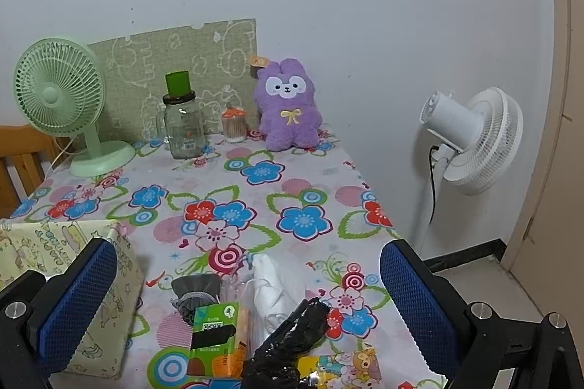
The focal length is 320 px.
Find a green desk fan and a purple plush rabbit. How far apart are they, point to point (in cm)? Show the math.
Green desk fan: at (59, 80), depth ≈ 53.6 cm
Purple plush rabbit: at (291, 120), depth ≈ 67.3 cm
Gap in the image plane ≈ 47.0 cm
Depth gap = 67.3 - 53.6 = 13.7 cm
Distance = √(gap in the image plane² + depth gap²) = √(47.0² + 13.7²) = 49.0 cm
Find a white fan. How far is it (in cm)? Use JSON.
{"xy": [481, 134], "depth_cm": 61.8}
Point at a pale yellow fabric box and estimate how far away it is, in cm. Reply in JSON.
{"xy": [45, 248], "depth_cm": 33.7}
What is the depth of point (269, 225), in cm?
46.0
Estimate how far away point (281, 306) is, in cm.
25.3
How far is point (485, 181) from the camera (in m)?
0.59
